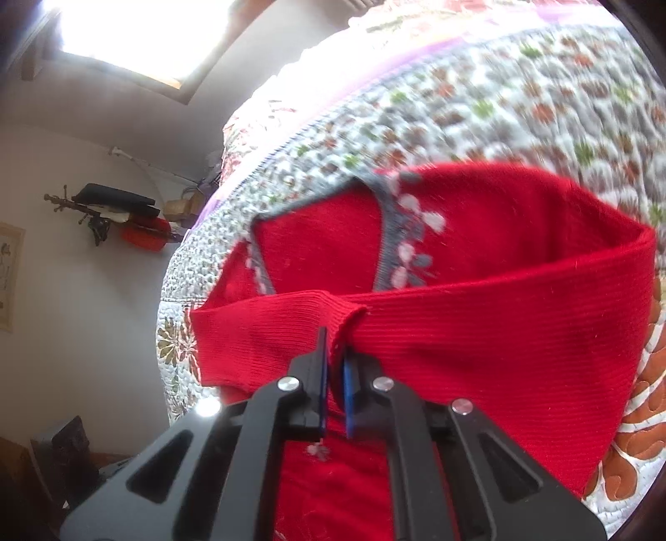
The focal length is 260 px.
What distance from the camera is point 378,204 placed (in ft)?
0.531

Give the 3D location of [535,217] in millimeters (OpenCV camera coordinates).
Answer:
(97, -27, 93)

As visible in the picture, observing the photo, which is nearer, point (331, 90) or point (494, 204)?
point (494, 204)

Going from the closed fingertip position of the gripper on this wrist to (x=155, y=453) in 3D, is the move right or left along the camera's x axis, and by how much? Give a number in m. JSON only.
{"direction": "left", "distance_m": 0.050}

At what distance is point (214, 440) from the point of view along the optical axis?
5.7 cm

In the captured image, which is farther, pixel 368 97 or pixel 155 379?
pixel 155 379

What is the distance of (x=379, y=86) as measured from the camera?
0.153m

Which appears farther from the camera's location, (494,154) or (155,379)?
(155,379)

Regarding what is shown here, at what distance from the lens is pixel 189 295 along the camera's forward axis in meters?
0.485

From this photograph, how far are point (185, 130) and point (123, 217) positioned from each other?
0.941 m

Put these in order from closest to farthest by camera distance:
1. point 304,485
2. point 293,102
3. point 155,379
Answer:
1. point 304,485
2. point 293,102
3. point 155,379

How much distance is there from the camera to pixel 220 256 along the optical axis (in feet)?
1.208

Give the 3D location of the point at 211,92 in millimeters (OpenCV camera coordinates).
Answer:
(-948, -1387, 1422)

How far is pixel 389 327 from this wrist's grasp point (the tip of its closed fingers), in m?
0.043

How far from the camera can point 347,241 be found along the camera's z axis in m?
0.183

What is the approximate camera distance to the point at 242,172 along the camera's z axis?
1.123 feet

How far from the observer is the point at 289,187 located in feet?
0.734

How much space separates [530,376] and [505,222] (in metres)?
0.081

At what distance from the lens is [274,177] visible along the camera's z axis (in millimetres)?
245

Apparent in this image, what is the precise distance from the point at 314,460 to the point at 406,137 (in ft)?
0.921

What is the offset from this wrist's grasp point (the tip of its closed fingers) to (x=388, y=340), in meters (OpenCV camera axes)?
(0.033, 0.006, 0.028)

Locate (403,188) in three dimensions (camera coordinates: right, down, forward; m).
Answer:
(0.041, -0.051, 0.144)

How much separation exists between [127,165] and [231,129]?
1624 millimetres

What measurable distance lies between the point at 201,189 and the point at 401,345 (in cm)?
273.0

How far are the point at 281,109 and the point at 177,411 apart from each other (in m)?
1.100

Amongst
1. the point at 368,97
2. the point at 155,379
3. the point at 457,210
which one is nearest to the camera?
the point at 457,210

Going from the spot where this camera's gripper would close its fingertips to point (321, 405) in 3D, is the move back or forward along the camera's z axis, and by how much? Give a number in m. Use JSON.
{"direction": "back", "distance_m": 0.049}
